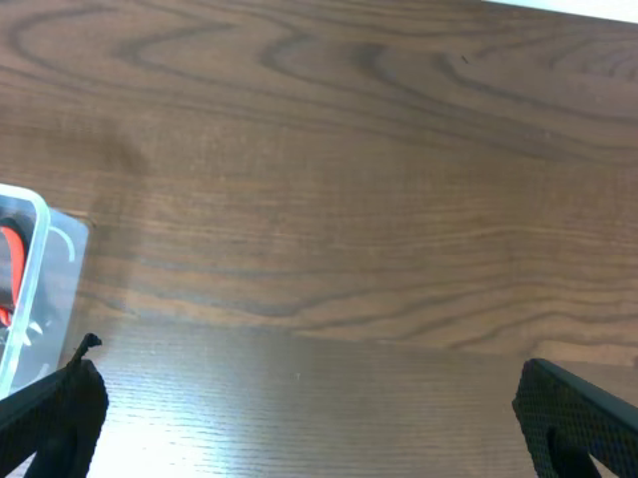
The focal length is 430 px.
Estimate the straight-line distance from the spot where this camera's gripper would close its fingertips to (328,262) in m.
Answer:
0.301

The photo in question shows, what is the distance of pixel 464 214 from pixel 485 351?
5.02 inches

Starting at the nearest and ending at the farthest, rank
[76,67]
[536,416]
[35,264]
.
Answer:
[536,416], [35,264], [76,67]

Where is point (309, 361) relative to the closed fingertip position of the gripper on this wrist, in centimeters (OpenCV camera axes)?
(-0.6, 7.5, 28.9)

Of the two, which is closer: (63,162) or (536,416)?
(536,416)

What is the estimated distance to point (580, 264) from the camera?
414mm

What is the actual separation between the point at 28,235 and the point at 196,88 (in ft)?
0.658

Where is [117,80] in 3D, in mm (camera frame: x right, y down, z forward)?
(-189, -150, 398)

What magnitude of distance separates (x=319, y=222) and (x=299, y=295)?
0.227ft

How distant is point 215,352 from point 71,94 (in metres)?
0.274

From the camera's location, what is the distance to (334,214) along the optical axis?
40.1 centimetres

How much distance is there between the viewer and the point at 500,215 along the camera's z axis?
1.355 feet

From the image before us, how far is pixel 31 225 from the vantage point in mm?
373

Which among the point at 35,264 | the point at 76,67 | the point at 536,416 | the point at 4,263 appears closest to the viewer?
the point at 536,416

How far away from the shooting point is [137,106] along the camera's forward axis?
0.397 meters

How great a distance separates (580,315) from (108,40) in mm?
516

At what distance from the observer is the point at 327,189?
40.3 cm

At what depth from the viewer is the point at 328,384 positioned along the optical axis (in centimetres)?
38.3

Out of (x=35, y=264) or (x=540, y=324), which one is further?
(x=540, y=324)

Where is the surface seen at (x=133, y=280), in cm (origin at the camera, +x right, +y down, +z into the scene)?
(-16.5, 3.7, 38.0)

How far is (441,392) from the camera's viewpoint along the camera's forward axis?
1.281ft

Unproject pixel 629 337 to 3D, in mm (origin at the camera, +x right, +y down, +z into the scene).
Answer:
(292, 93, 410)

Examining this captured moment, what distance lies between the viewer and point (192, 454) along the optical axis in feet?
1.206

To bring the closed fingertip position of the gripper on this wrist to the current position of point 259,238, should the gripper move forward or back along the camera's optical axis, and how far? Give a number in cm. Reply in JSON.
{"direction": "forward", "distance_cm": 29.8}

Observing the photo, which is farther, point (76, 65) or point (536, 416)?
point (76, 65)

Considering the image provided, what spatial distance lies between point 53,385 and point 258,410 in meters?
0.323

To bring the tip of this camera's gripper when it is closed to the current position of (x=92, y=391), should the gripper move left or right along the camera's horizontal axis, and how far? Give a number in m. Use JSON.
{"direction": "left", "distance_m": 0.046}
